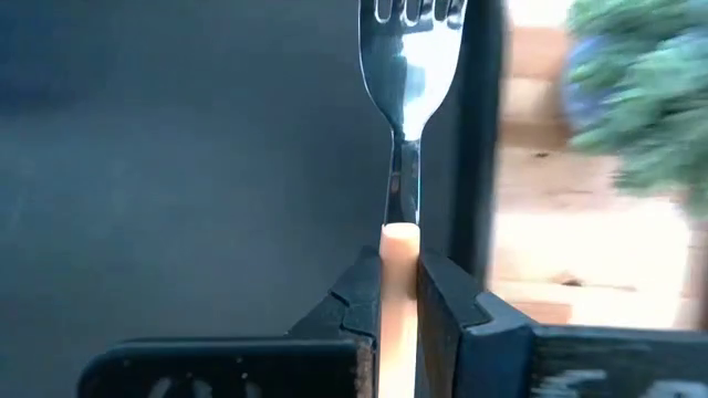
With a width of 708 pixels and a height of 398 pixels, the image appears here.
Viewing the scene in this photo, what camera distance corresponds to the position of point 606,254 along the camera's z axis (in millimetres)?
236

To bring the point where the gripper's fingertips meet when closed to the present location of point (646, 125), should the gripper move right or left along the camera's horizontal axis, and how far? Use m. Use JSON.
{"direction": "right", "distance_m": 0.109}

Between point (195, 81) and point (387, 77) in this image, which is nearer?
point (387, 77)

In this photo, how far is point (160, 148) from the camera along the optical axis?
233 millimetres

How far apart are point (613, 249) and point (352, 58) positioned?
21.3cm

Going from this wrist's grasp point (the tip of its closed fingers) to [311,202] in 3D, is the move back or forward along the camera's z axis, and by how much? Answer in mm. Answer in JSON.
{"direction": "forward", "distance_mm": 125}

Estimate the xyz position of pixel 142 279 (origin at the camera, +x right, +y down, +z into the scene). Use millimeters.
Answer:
(-149, 54, 241)

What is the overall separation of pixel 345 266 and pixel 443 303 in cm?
17.2

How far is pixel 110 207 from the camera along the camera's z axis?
0.778ft

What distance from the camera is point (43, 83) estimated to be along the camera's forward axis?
231mm

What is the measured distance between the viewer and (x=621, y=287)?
23.8cm

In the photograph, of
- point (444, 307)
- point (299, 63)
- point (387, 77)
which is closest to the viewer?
point (444, 307)

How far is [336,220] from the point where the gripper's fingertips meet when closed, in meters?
0.129

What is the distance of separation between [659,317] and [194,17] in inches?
14.41

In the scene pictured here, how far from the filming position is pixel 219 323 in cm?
24.2

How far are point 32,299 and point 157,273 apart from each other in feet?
0.297

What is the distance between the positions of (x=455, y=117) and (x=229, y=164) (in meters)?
0.149

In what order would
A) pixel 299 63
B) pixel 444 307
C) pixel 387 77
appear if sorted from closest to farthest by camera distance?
pixel 444 307 < pixel 387 77 < pixel 299 63

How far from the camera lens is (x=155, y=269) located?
240mm

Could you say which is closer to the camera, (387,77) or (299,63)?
(387,77)

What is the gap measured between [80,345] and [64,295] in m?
0.036

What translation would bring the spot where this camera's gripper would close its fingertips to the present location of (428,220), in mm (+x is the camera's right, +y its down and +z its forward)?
(33, -5, 124)

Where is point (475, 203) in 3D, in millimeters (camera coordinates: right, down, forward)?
(72, 3, 225)

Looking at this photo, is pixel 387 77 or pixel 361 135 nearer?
pixel 387 77

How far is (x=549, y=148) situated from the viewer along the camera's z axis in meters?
0.230

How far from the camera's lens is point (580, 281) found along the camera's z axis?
0.781ft

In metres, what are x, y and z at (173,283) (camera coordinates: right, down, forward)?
(-0.128, 0.057, 0.240)
